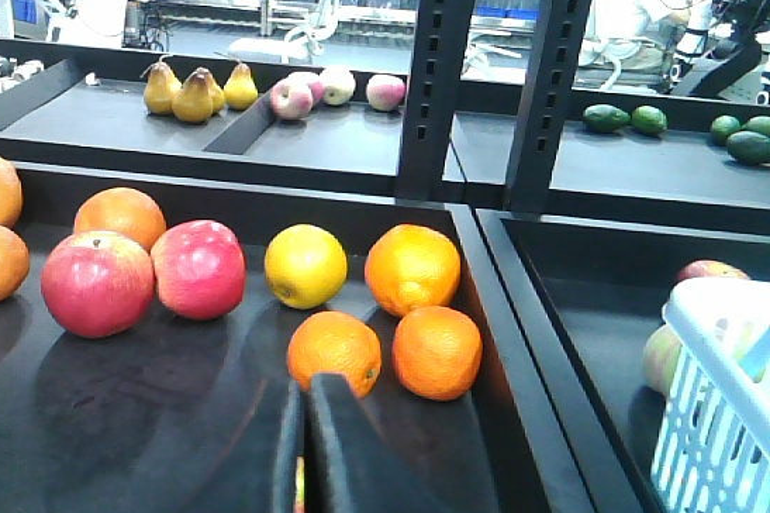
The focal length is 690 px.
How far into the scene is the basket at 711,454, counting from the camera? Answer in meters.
about 0.406m
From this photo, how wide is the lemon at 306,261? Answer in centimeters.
about 8.1cm
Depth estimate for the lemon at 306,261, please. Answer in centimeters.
about 67.0cm
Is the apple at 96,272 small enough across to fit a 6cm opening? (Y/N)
N
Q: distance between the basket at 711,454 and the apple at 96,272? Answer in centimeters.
about 46.3cm
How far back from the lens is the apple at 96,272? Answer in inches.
about 23.3in
